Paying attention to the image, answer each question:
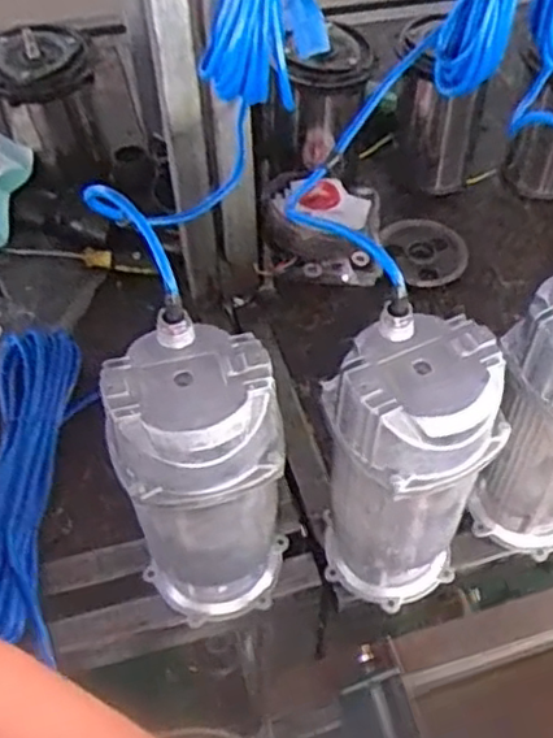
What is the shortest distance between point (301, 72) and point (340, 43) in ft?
0.326

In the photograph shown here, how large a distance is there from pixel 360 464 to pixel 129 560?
12.49 inches

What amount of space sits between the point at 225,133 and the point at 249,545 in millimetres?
430

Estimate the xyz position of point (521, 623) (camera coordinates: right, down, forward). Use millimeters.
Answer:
(245, 254, 777)

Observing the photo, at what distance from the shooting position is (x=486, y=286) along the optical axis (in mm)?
1080

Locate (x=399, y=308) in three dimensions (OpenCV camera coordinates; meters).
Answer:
(0.093, -0.045, 0.613)

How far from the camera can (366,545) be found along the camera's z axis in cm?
72.6

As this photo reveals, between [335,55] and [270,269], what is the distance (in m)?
0.296

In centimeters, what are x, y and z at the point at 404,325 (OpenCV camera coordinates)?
(9.8, -3.3, 61.8)

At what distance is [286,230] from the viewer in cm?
107.6

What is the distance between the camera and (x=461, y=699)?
875 millimetres

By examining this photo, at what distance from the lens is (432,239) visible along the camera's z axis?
1.147 m

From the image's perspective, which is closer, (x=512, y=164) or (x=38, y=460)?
(x=38, y=460)

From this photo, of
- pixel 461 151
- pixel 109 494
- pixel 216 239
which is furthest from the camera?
pixel 461 151

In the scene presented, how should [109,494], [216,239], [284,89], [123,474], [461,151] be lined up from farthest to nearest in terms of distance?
[461,151] → [216,239] → [109,494] → [284,89] → [123,474]

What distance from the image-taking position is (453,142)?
1.224m

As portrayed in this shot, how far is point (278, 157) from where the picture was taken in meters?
1.176

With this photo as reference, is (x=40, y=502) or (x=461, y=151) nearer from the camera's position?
(x=40, y=502)

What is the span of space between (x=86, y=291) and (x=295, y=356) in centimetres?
28.3

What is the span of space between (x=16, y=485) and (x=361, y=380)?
425 mm

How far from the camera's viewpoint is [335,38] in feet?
3.619

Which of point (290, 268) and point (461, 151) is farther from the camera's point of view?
point (461, 151)

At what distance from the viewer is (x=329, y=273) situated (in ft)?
3.573
